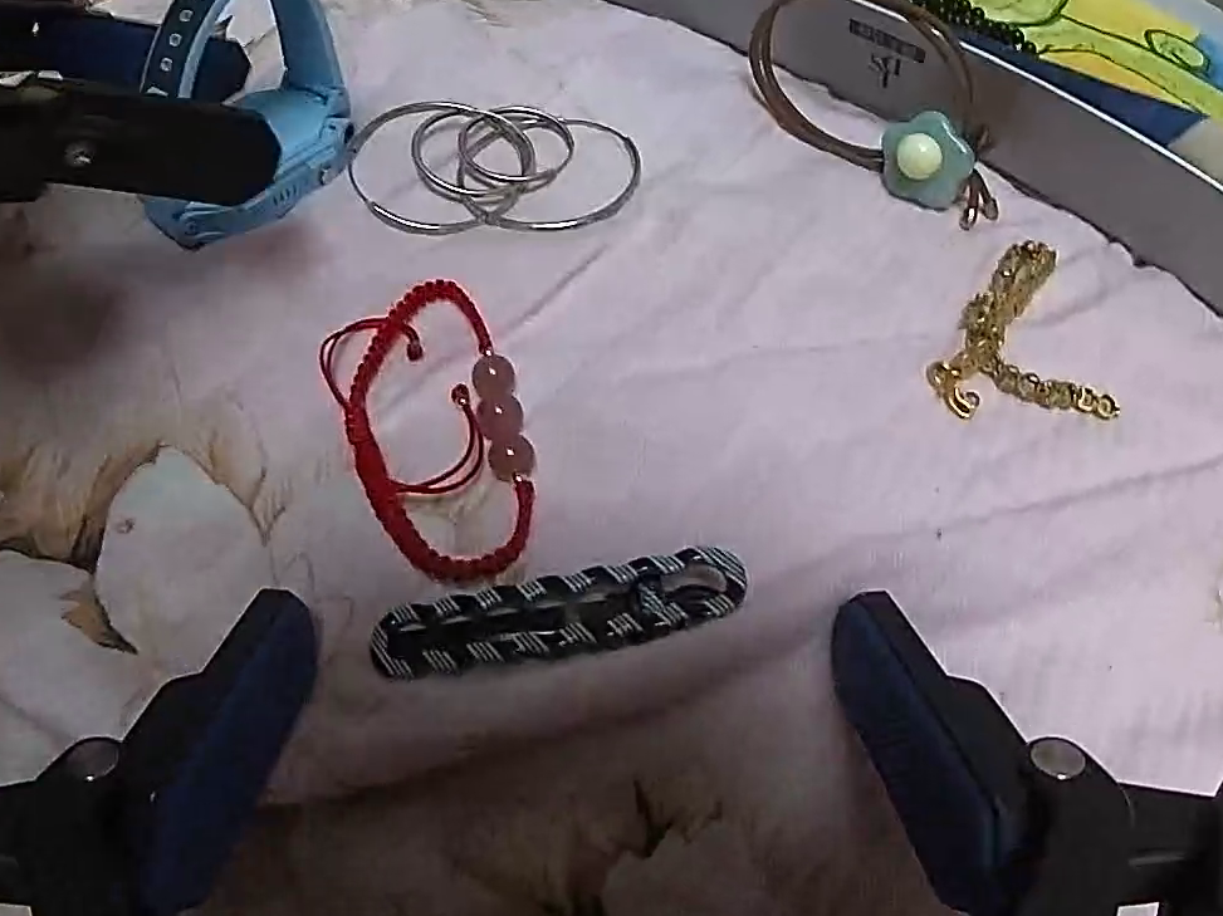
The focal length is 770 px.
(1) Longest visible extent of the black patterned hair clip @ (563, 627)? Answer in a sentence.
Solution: The estimate for the length of the black patterned hair clip @ (563, 627) is 5.9 cm.
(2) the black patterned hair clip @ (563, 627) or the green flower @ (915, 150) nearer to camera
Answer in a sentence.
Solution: Checking the black patterned hair clip @ (563, 627) against the green flower @ (915, 150), the one with less depth is the black patterned hair clip.
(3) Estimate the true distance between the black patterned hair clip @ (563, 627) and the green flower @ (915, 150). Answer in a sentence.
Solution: The Euclidean distance from the black patterned hair clip @ (563, 627) to the green flower @ (915, 150) measures 14.0 cm.
